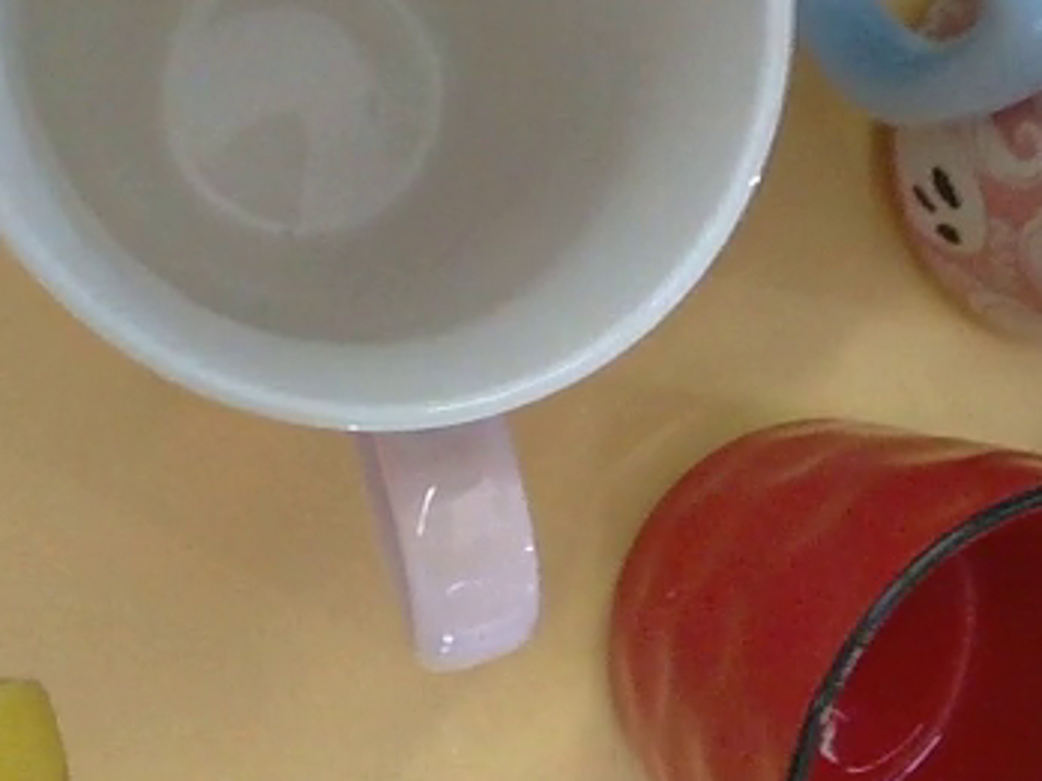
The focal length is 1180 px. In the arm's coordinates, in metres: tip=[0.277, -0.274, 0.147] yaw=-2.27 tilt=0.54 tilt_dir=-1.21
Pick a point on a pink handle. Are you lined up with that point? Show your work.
Pink handle: pixel (462, 558)
Where the gripper would land: (468, 626)
Gap right in the picture ≈ -0.001 m
Gap up in the picture ≈ 0.008 m
Picture right, in the arm's axes = (cos(yaw), sin(yaw)) = (cos(-2.27), sin(-2.27)) = (-0.644, -0.765)
Picture up, in the arm's axes = (-sin(yaw), cos(yaw)) = (0.765, -0.644)
Move = gap right · picture right + gap up · picture up = -0.001 · (-0.644, -0.765) + 0.008 · (0.765, -0.644) = (0.007, -0.004) m
Target = tip + move = (0.277, -0.274) + (0.007, -0.004) = (0.284, -0.278) m
Length of the move = √(0.007² + (-0.004)²) = 0.008 m
Lined up (within 0.02 m)? 0.008 < 0.02, so yes
